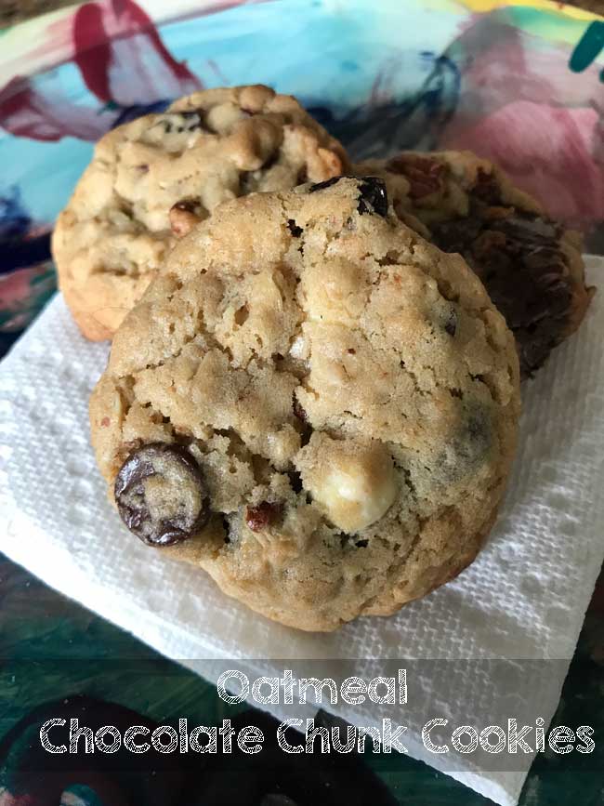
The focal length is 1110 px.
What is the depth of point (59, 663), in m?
0.210
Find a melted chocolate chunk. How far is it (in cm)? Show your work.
Location: (518, 276)
Edge pixels: (475, 209), (558, 343)
Span in pixels = √((558 − 475)² + (343 − 209)²) = 158 px
True span ≈ 3.1 cm
Distance = focal length × true span / span in pixels = 1110 × 3.1 / 158 = 21.8 cm
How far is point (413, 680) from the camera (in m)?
0.193
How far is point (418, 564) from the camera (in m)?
0.184
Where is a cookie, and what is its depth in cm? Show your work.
Location: (309, 408)
Edge pixels: (269, 196), (354, 616)
Span in pixels = √((354 − 269)² + (616 − 196)²) = 429 px
True span ≈ 7.1 cm
Distance = focal length × true span / span in pixels = 1110 × 7.1 / 429 = 18.4 cm
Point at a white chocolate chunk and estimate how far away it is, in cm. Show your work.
Location: (354, 486)
Edge pixels: (323, 507), (391, 461)
Span in pixels = √((391 − 323)² + (507 − 461)²) = 82 px
True span ≈ 1.3 cm
Distance = focal length × true span / span in pixels = 1110 × 1.3 / 82 = 17.6 cm
